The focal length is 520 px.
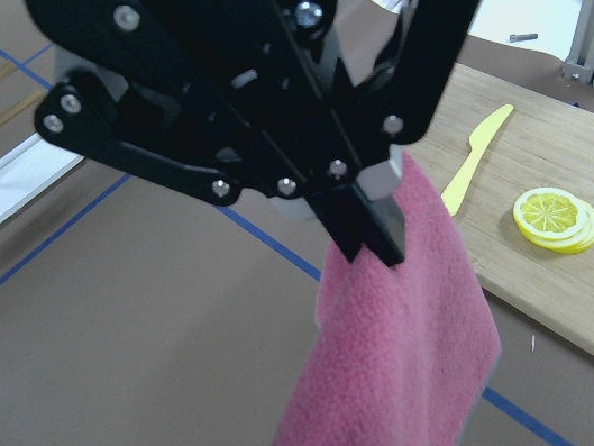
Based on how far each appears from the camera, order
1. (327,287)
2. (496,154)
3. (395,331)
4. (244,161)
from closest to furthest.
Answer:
(244,161), (395,331), (327,287), (496,154)

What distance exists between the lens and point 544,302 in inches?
17.66

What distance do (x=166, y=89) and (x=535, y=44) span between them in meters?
0.813

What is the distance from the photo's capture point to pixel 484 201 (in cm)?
51.9

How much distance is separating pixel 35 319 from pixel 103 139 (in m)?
0.499

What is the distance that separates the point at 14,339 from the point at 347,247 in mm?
518

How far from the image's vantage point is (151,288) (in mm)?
561

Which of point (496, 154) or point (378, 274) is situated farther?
point (496, 154)

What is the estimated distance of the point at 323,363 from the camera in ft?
0.524

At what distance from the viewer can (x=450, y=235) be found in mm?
208

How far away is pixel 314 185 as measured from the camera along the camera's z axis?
14.9 centimetres

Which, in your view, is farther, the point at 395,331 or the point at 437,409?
the point at 437,409

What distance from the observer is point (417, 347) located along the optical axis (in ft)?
0.600

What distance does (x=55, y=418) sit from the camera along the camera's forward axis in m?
0.495

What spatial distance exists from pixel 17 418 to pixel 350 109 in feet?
1.696

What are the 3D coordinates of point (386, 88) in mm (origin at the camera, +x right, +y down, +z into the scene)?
(22, -33, 125)

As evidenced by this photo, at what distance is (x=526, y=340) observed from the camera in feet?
1.471

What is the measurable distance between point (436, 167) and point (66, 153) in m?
0.505

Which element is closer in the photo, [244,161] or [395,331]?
[244,161]

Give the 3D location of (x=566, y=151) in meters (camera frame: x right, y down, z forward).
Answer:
(0.276, -0.074, 0.536)

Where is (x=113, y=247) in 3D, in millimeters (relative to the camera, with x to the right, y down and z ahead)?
(-214, 29, 605)

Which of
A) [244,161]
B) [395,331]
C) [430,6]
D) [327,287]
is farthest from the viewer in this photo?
[327,287]

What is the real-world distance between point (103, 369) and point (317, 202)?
1.434ft
